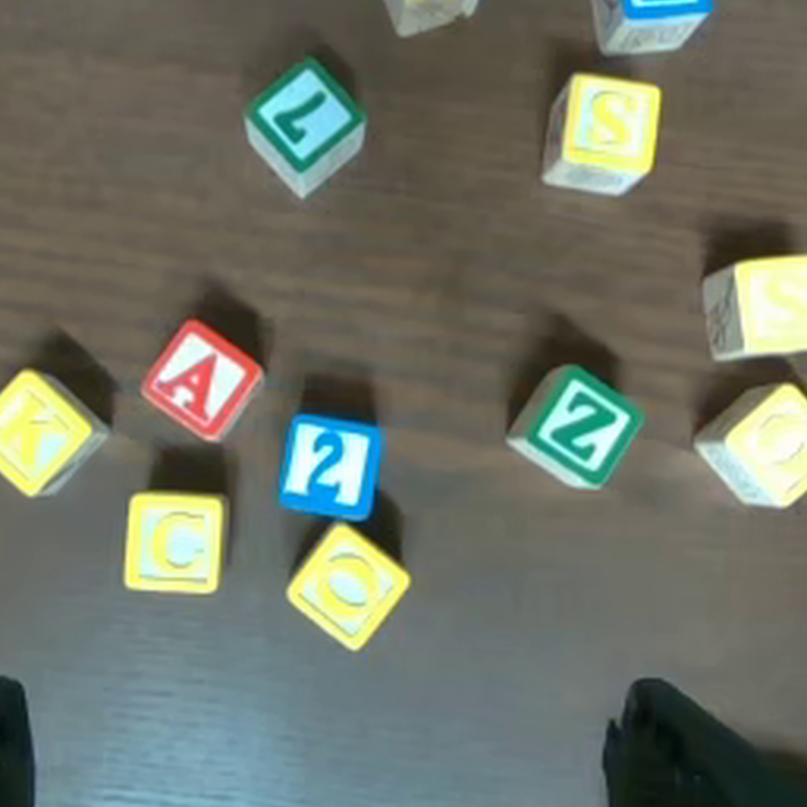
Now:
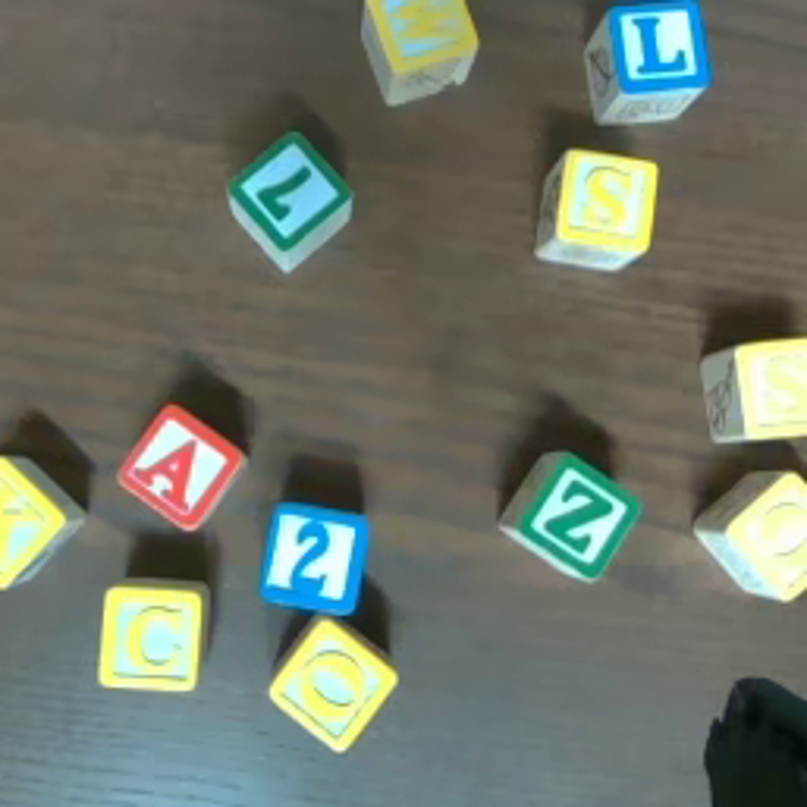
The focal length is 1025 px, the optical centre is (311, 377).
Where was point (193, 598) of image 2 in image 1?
[214, 504]
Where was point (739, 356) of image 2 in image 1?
[738, 273]
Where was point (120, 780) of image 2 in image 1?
[145, 682]
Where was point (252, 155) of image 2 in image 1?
[269, 81]
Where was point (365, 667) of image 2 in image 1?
[379, 570]
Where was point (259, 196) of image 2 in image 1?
[275, 119]
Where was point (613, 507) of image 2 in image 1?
[617, 416]
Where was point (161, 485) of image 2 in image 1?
[183, 396]
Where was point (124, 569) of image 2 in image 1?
[147, 479]
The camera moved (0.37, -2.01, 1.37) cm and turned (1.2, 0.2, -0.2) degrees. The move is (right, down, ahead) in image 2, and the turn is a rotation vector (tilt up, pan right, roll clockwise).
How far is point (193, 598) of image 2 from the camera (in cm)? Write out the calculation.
In image 1: (214, 504)
Lens distortion: small
Corrected for the turn = (214, 504) rotated by (-1.2, -0.2, 0.2) degrees = (210, 526)
Disparity in y = 526 - 598 = -72 px
Pixels from centre = 526 - 377 = 149 px
Depth = (focal length × move down - pixels from centre × move ahead) / disparity = (1025 × (-2.01) - 149 × 1.37) / (-72) = (-2060.25 - 204.13) / (-72) = -2264.38 / (-72) = 31.4 cm
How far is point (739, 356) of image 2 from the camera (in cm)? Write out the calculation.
In image 1: (738, 273)
Lens distortion: small
Corrected for the turn = (738, 273) rotated by (-1.2, -0.2, 0.2) degrees = (733, 296)
Disparity in y = 296 - 356 = -60 px
Pixels from centre = 296 - 377 = -81 px
Depth = (focal length × move down - pixels from centre × move ahead) / disparity = (1025 × (-2.01) - (-81) × 1.37) / (-60) = (-2060.25 - (-110.97)) / (-60) = -1949.28 / (-60) = 32.5 cm
